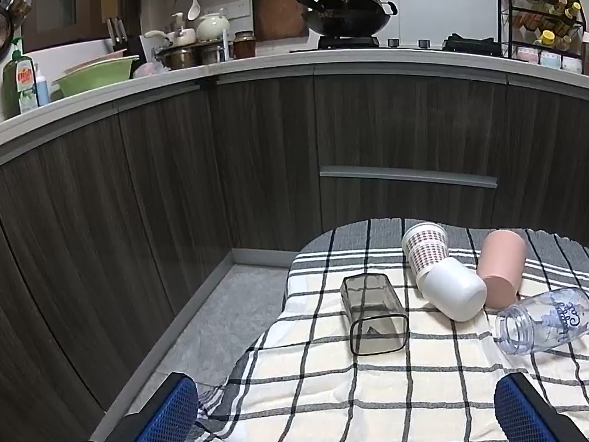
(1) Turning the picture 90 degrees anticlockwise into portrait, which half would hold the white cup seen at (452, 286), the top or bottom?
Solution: top
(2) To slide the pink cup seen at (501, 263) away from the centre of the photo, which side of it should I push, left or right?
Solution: left
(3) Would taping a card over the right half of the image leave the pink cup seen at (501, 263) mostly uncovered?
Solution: no
